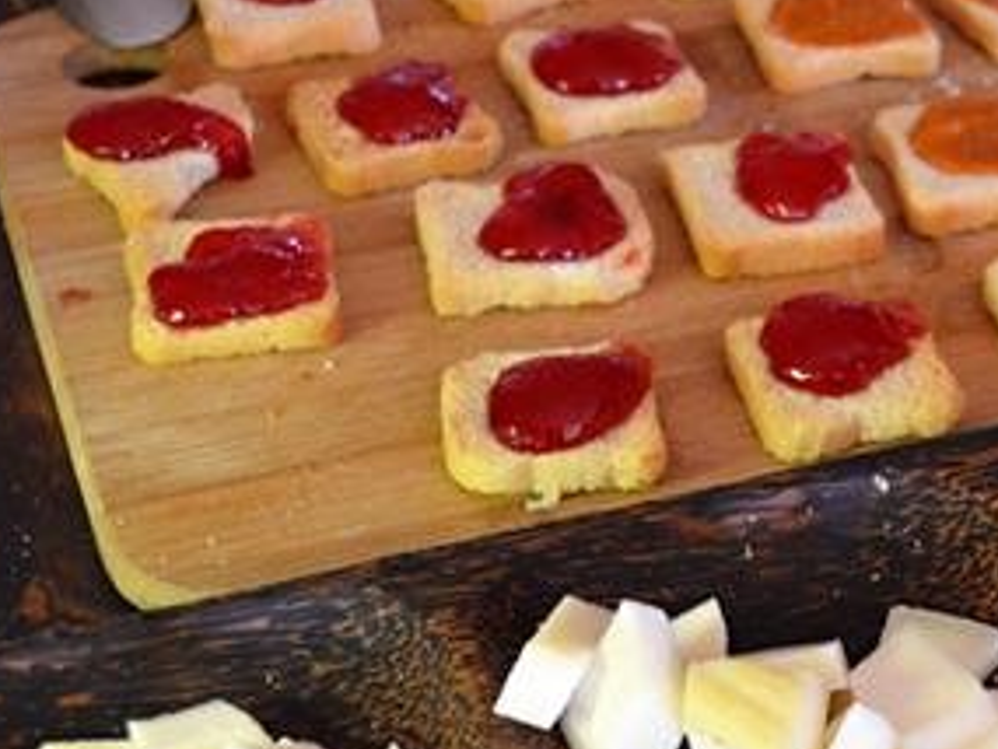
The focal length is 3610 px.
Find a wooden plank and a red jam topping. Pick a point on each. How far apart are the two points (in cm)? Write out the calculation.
Wooden plank: at (379, 414), depth ≈ 85.2 cm
Red jam topping: at (159, 134), depth ≈ 90.9 cm
Difference across the image ≈ 9.7 cm
Depth difference = 90.9 − 85.2 = 5.7 cm
Distance = √(difference across the image² + depth difference²) = √(9.7² + 5.7²) = 11.3 cm
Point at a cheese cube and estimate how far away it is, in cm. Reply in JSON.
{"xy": [628, 705], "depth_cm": 73.5}
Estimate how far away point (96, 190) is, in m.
0.911
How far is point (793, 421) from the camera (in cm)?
84.5
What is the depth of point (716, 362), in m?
0.878
